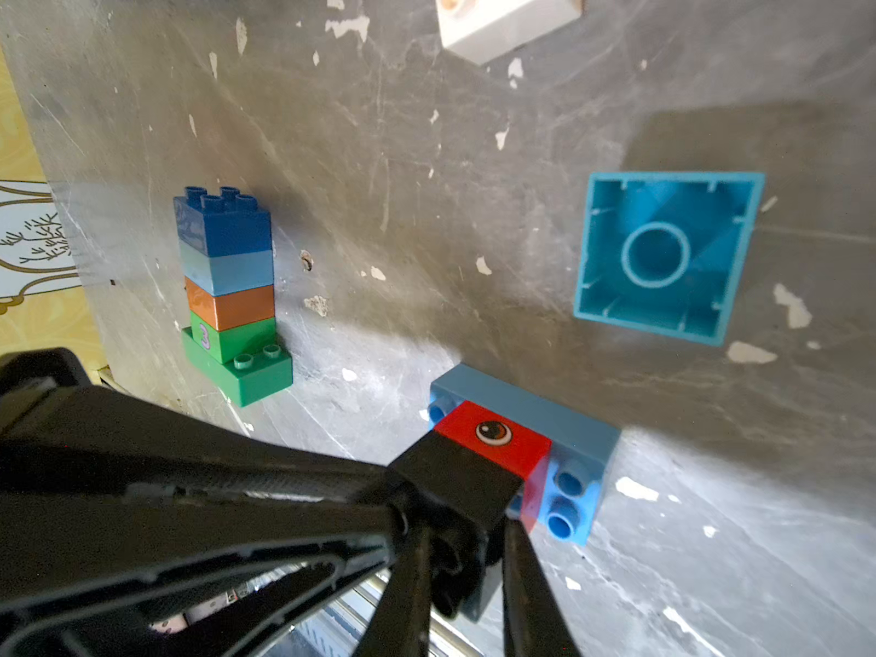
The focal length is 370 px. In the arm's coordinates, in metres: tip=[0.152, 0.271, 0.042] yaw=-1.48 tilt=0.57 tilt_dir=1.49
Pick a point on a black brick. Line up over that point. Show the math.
Black brick: pixel (458, 484)
Spot straight below the gripper: (462, 541)
Gap right in the image: about -0.001 m
Gap up in the image: about 0.017 m
Image right, in the arm's axes = (cos(yaw), sin(yaw)) = (cos(-1.48), sin(-1.48)) = (0.091, -0.996)
Image up, in the arm's axes = (-sin(yaw), cos(yaw)) = (0.996, 0.091)
Move = gap right * image right + gap up * image up = -0.001 * (0.091, -0.996) + 0.017 * (0.996, 0.091) = (0.017, 0.003) m
New position = tip + move = (0.152, 0.271) + (0.017, 0.003) = (0.169, 0.274) m
Distance to move = sqrt(0.017^2 + 0.003^2) = 0.017 m
Lined up before moving (within 0.02 m)? 0.017 < 0.02, so yes
